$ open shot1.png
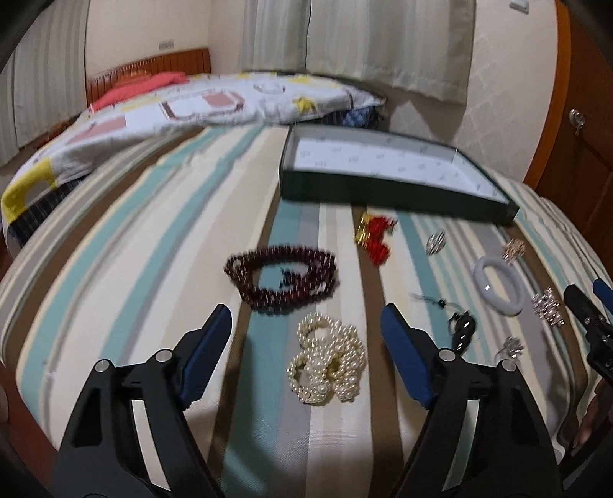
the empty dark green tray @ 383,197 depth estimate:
0.236 m
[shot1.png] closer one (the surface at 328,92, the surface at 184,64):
the surface at 328,92
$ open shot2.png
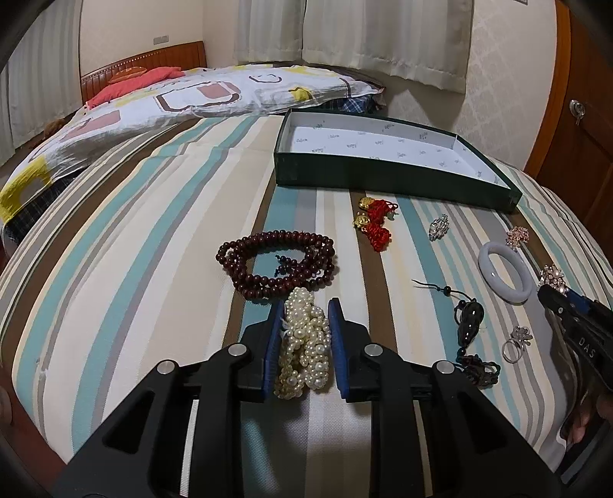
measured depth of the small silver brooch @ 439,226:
0.194 m
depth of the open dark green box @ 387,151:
0.318 m
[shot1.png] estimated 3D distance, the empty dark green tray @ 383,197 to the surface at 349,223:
0.054 m
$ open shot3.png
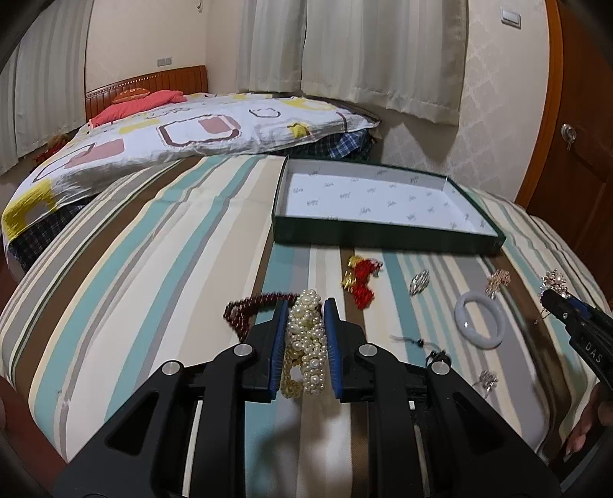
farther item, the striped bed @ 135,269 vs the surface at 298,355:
the striped bed @ 135,269
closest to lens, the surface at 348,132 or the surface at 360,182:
the surface at 360,182
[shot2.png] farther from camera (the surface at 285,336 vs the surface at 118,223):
the surface at 118,223
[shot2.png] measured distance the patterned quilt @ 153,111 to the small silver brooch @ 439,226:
0.675 m
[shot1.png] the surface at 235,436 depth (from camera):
0.087 m
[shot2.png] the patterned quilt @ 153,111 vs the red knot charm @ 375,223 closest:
the red knot charm
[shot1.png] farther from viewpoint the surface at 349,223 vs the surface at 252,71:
the surface at 252,71
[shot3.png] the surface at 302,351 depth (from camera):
0.100 m
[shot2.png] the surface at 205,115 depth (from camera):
0.508 m
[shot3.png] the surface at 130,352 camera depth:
0.137 m
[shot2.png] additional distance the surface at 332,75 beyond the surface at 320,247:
0.666 m
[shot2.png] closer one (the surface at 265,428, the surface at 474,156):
the surface at 265,428
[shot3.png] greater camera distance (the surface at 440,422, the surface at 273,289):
the surface at 273,289
